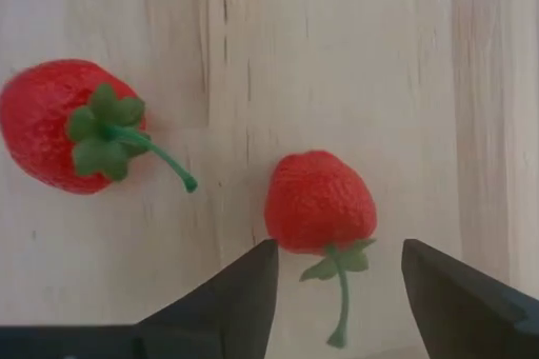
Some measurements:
Q1. Hey, is the red strawberry located at (71, 120) within 7.8 inches of your fingertips right now? Return a boolean.
A1. True

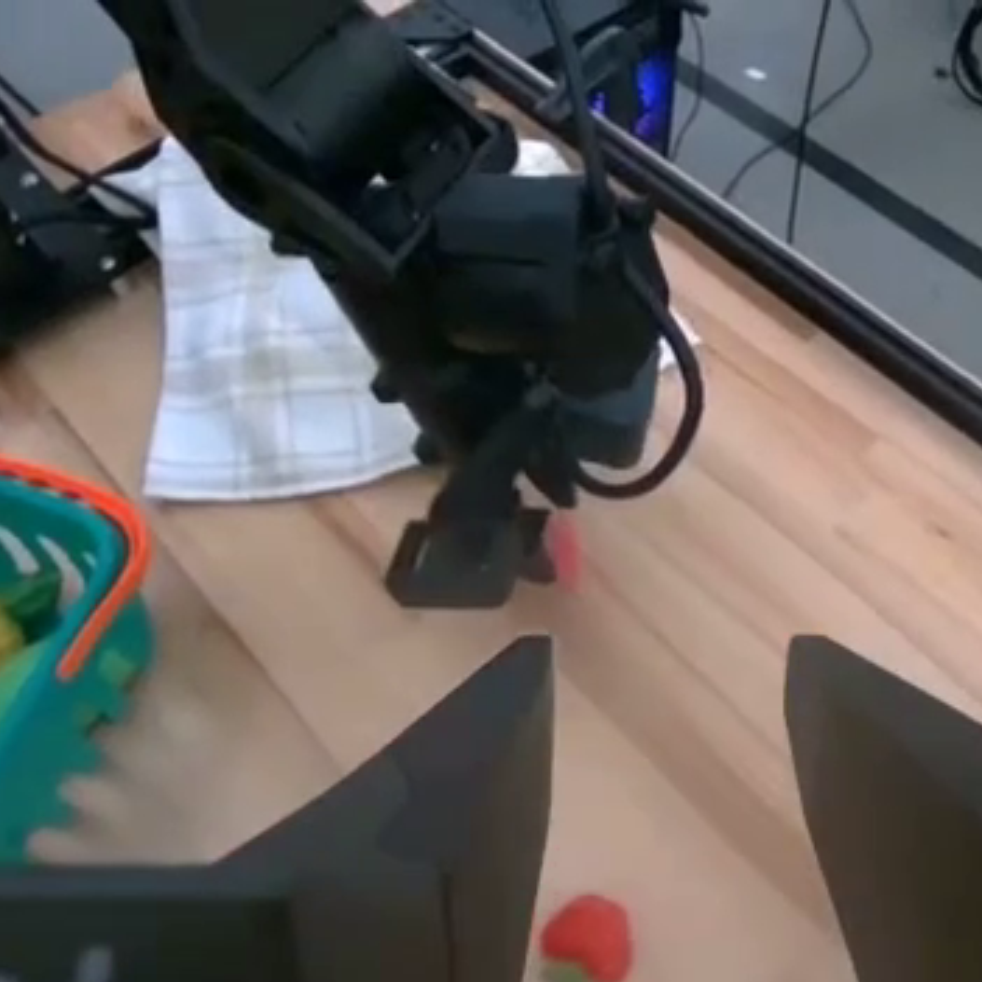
Q2. Hey, is the red strawberry located at (588, 949) within 30 inches of your fingertips right now? Return a boolean.
A2. True

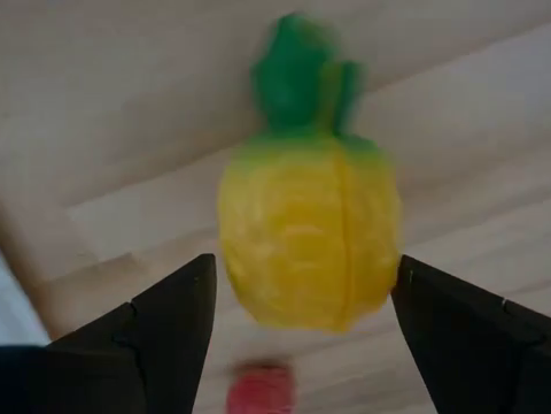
Q3. Hey, is the red ball within 2 inches of your fingertips right now? Return a boolean.
A3. False

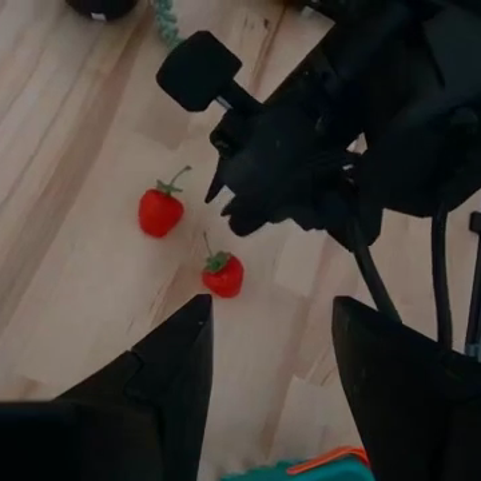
Q4. Hey, is the small red toy strawberry located at (161, 207) within 20 inches of your fingertips right now? Return a boolean.
A4. True

